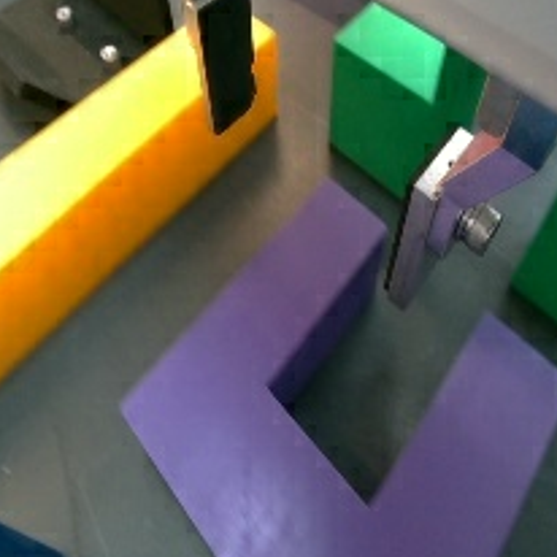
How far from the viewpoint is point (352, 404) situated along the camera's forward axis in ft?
0.522

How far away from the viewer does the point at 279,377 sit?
0.136 metres

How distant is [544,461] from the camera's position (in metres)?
0.147

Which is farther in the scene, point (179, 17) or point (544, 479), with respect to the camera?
point (179, 17)

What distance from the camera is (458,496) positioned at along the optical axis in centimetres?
11.5

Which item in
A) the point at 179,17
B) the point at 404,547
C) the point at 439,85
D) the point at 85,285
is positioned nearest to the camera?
the point at 404,547

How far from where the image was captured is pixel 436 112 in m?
0.163

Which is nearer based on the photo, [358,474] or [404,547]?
[404,547]

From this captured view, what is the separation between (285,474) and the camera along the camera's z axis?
0.119 m

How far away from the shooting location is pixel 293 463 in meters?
0.121

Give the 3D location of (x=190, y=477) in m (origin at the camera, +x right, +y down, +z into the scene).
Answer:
(-0.025, 0.042, 0.120)

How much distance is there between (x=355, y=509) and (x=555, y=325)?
112mm

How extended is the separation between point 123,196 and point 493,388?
0.486ft

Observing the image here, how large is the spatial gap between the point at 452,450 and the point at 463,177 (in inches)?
2.37

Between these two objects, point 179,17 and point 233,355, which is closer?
point 233,355

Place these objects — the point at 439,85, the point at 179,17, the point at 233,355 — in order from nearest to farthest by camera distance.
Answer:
the point at 233,355 → the point at 439,85 → the point at 179,17

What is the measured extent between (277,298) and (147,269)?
0.075m

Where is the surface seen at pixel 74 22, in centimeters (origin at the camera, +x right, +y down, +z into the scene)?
(-13.0, -12.2, 26.8)

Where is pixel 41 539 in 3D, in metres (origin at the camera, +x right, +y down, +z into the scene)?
(-0.080, 0.066, 0.143)

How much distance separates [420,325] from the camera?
172 mm

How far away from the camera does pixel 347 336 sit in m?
0.171

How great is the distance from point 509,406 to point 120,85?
0.591 feet

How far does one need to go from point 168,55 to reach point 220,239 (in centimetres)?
6.9
